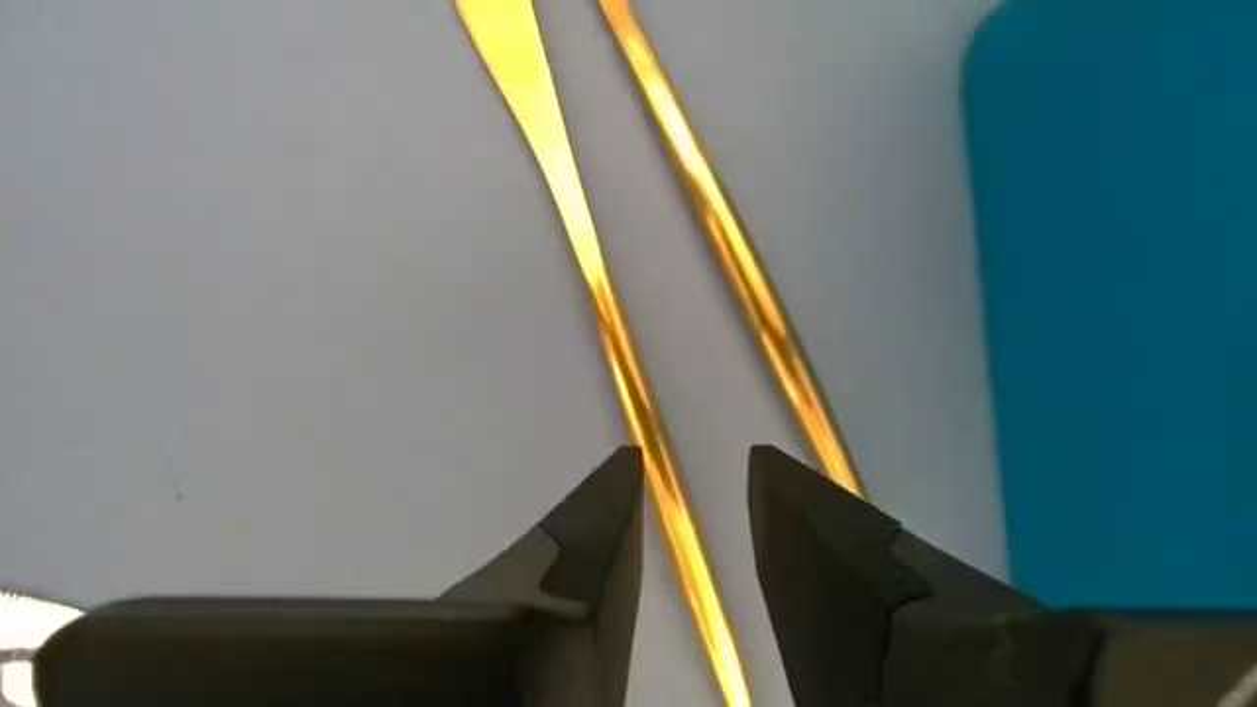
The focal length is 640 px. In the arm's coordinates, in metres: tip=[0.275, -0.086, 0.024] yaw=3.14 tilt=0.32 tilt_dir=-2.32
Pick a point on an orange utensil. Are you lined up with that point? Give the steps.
Orange utensil: at (603, 303)
Spot straight below the gripper: (648, 430)
Gap right in the image: about -0.009 m
Gap up in the image: about 0.028 m
Image right, in the arm's axes = (cos(yaw), sin(yaw)) = (cos(3.14), sin(3.14)) = (-1.000, 0.002)
Image up, in the arm's axes = (-sin(yaw), cos(yaw)) = (-0.002, -1.000)
Move = gap right * image right + gap up * image up = -0.009 * (-1.000, 0.002) + 0.028 * (-0.002, -1.000) = (0.009, -0.028) m
Goal = tip + move = (0.275, -0.086) + (0.009, -0.028) = (0.284, -0.114) m
Length of the move = sqrt(0.009^2 + (-0.028)^2) = 0.029 m
Lined up (within 0.02 m)? 0.029 >= 0.02, so no
